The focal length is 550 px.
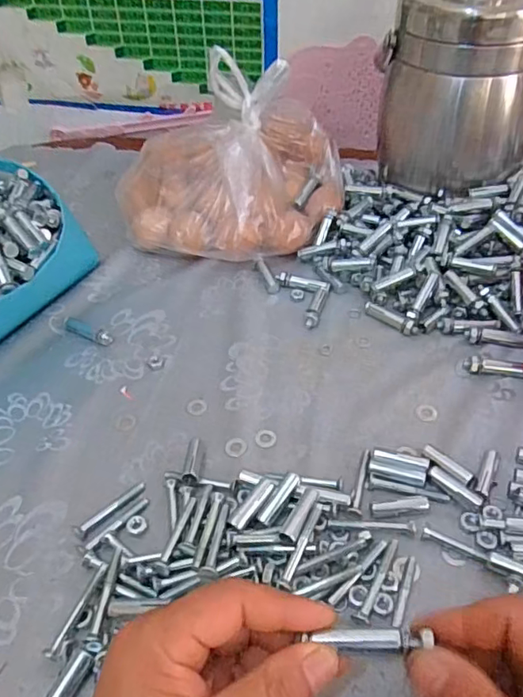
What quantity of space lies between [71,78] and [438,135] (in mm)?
536

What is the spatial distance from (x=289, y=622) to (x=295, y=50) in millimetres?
694

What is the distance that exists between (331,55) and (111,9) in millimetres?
296

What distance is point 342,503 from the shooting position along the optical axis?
37.6 centimetres

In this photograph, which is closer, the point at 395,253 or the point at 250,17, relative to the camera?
the point at 395,253

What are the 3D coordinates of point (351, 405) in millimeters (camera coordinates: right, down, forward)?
(73, 46, 448)

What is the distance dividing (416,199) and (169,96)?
41.0cm

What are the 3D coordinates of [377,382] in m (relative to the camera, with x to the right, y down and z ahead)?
(0.097, 0.028, 0.464)

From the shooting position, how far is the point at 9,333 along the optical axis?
0.514 metres

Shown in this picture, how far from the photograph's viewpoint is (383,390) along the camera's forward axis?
458 mm

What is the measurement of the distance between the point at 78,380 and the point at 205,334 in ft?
0.392

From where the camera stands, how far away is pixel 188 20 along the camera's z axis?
2.363ft

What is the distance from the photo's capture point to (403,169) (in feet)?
2.004

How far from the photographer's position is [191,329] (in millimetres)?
522

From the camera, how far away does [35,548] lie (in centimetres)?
37.0

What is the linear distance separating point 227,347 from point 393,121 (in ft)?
1.025

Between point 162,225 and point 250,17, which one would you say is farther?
point 250,17

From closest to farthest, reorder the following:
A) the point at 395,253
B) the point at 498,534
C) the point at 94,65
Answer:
1. the point at 498,534
2. the point at 395,253
3. the point at 94,65

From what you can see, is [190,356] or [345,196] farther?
[345,196]

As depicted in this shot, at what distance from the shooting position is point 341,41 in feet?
2.304

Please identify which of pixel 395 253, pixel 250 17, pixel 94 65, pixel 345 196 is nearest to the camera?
pixel 395 253

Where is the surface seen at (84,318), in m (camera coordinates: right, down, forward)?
(-0.170, -0.029, 0.533)

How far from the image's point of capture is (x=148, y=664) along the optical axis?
0.215m
